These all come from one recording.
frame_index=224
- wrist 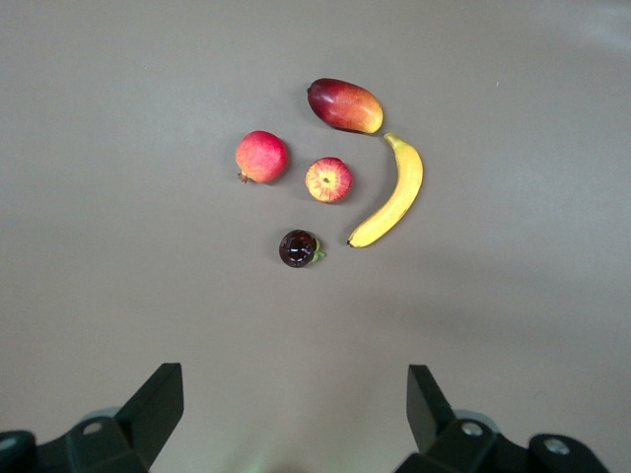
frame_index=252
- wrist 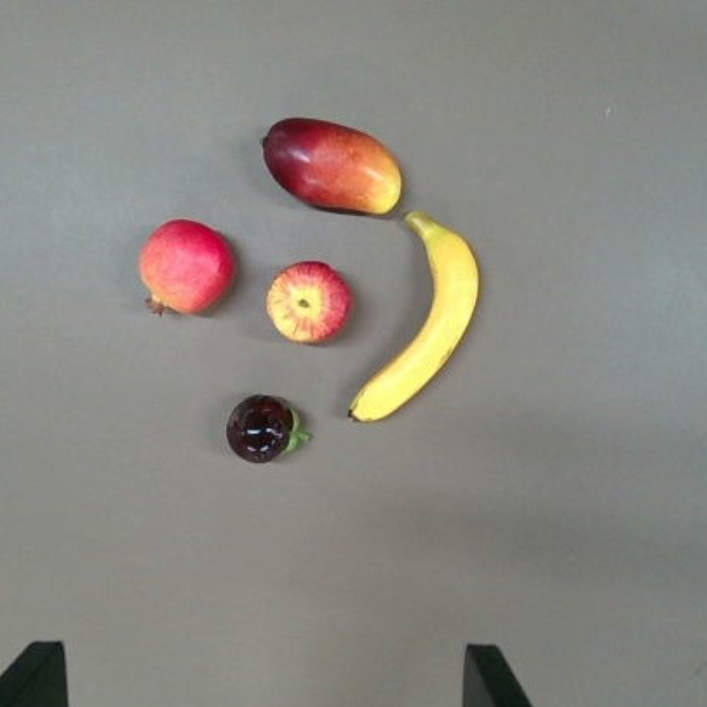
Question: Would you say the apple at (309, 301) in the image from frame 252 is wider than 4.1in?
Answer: No

